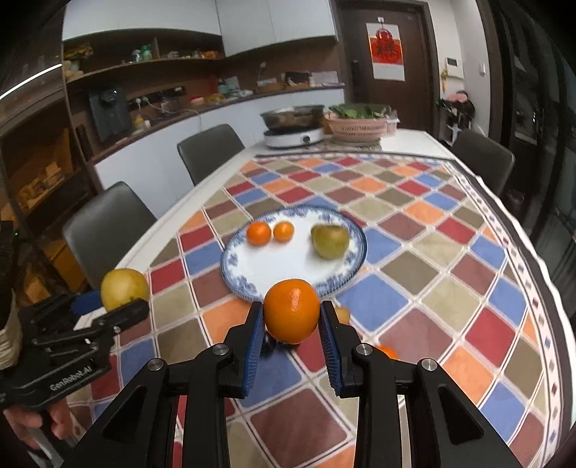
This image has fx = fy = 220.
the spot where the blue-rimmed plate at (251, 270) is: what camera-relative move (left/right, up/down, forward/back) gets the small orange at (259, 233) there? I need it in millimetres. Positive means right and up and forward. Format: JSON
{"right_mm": -8, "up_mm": -55, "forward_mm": -26}

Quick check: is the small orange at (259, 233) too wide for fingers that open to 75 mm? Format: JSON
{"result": false}

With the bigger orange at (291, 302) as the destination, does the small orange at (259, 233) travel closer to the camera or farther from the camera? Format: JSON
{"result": "closer"}

